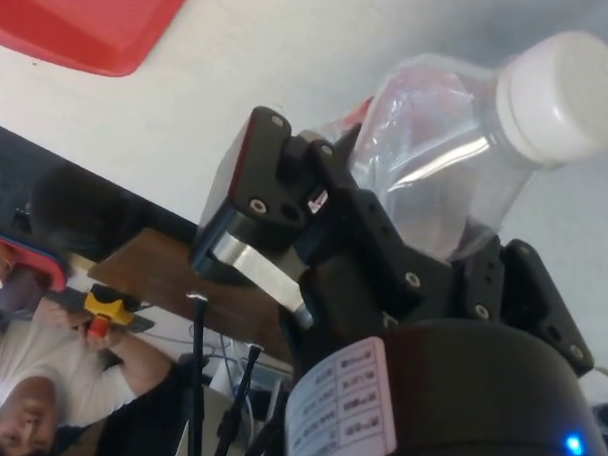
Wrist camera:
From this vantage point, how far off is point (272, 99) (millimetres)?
445

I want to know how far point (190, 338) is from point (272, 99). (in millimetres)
1189

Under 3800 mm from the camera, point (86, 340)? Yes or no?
Yes

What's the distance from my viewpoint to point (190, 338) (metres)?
1.543

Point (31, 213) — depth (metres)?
1.128

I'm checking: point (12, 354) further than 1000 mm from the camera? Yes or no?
Yes

